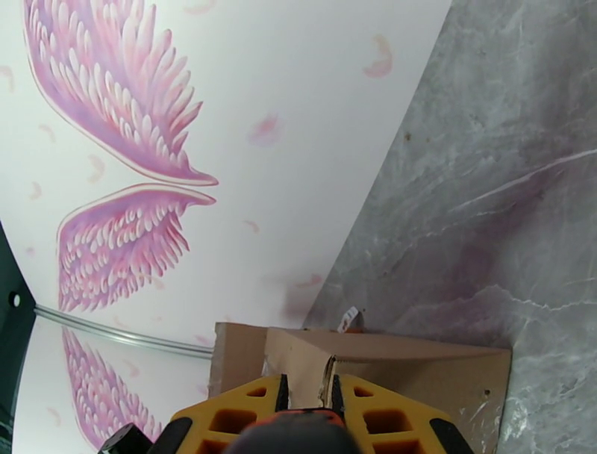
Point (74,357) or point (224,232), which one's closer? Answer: Point (224,232) is nearer.
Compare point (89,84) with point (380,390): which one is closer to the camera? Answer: Point (380,390).
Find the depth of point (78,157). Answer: 0.463 m.
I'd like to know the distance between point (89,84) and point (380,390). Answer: Just about 0.566 m.
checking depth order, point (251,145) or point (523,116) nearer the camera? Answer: Looks like point (523,116).
